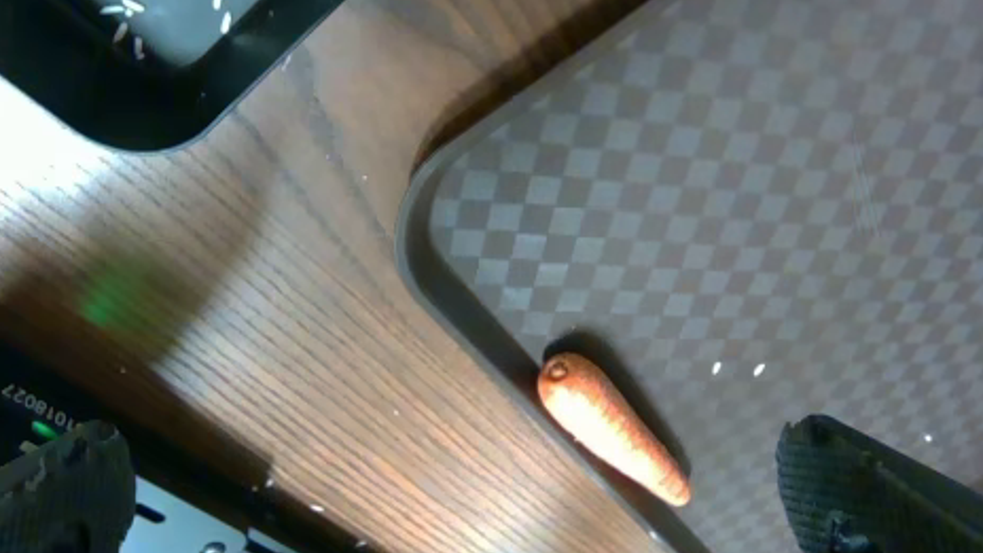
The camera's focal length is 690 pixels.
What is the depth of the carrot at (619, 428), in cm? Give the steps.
Physical span ≈ 2.3 cm
Opposite edges: (596, 452), (634, 414)
Span in the image = √((634 − 596)² + (452 − 414)²) = 54 px
Depth = focal length × physical span / span in the image = 690 × 2.3 / 54 = 29.4 cm
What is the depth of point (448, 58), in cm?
22.8
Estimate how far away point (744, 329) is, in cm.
31.6
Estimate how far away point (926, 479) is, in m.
0.071
